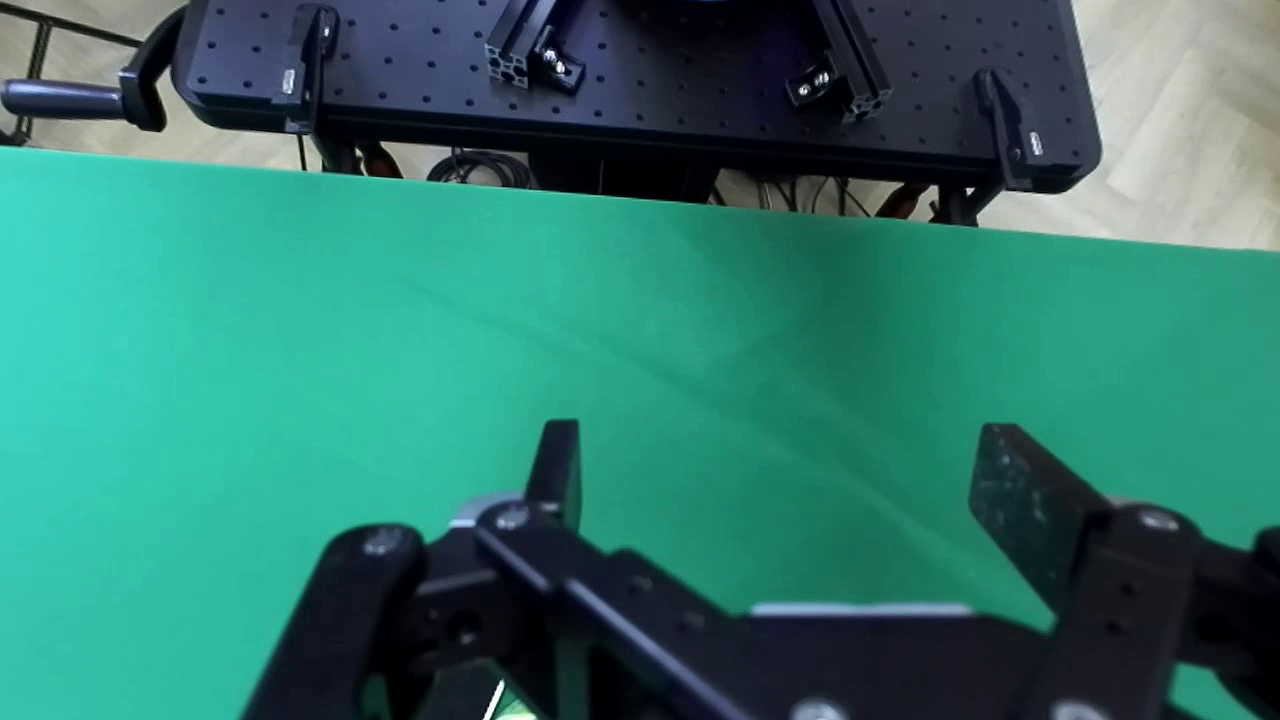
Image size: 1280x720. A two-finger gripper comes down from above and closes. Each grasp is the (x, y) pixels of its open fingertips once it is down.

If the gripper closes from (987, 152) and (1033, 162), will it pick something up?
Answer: Yes

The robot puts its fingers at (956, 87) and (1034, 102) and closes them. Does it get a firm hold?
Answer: Yes

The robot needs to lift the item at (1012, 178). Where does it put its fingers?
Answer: [[975, 176], [1056, 177]]

